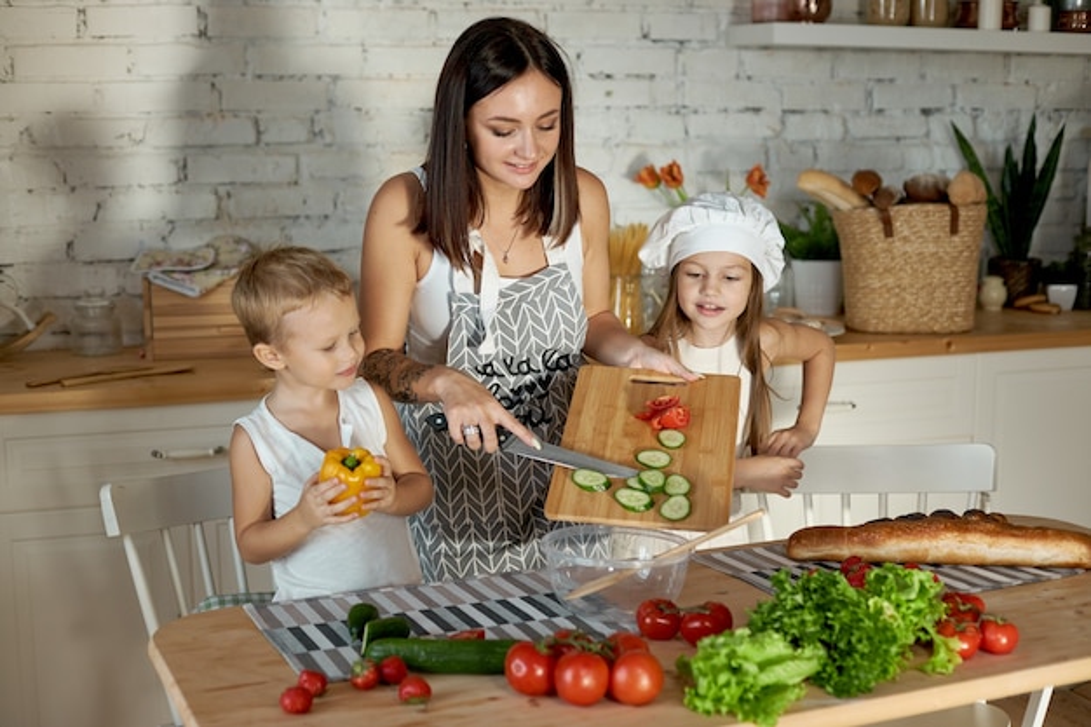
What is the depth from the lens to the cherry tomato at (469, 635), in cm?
178.6
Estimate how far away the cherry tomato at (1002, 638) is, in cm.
179.1
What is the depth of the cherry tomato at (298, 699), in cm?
160.0
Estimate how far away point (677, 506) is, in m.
2.082
